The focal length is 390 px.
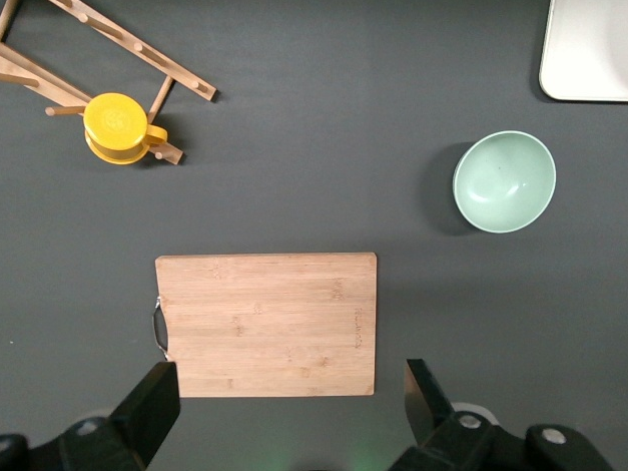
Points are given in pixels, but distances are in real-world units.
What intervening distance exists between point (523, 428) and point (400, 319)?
30.2 cm

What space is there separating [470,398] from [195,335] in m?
0.463

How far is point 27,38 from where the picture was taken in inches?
20.65

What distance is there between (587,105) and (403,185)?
0.276m

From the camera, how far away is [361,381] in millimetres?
624

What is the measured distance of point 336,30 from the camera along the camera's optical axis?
0.518m

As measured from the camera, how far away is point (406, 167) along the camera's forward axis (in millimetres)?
558

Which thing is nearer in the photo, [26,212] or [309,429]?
[26,212]

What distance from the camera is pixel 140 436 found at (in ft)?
0.389

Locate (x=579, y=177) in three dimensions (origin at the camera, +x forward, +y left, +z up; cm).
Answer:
(55.7, -38.6, 8.4)

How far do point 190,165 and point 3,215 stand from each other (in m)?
0.296

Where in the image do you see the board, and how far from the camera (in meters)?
[266, 323], 0.601 meters

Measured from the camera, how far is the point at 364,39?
1.705 feet

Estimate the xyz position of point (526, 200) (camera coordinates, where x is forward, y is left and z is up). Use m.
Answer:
(0.532, -0.294, 0.048)

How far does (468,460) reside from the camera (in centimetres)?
8.6

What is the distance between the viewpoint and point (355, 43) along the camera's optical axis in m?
0.521

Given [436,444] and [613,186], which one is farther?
[613,186]

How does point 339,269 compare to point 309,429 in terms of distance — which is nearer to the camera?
point 339,269
